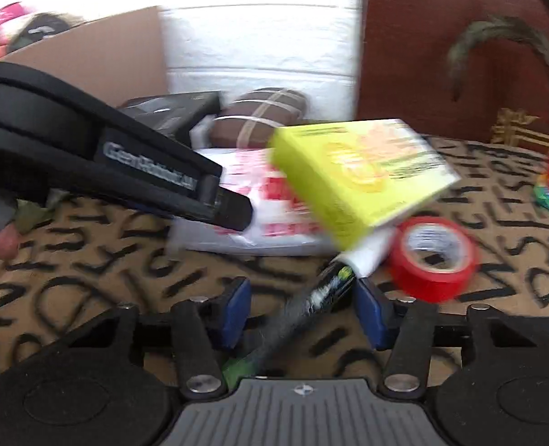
If I'm looking through this camera, how far away is the spot at (107, 234)? Report lengths in millimetres. A rough figure will do. Answer: roughly 201 mm
What's the range from the camera to the spot at (39, 229)? Report lengths in millimetres. A rough figure will do. Answer: roughly 205 mm
How far do you reckon the spot at (354, 264) is from the spot at (462, 143)? Report lengths in millimetres. A rough figure will do. Answer: roughly 230 mm
How far does the spot at (462, 143) lie from the point of view of this shot? Report lengths in millimetres. A rough figure will do. Answer: roughly 294 mm
How far off is the spot at (392, 134) from the spot at (319, 72)? Report lengths in millimetres. A rough figure will do. Answer: roughly 185 mm
How far from the camera would you say the spot at (79, 317) is? Report lengths in millimetres. A rough figure will do. Answer: roughly 153 mm
In three-dimensional space, how far apart are the spot at (79, 317) and the spot at (39, 229)? Report lengths in millimetres. A rough figure will do. Answer: roughly 98 mm
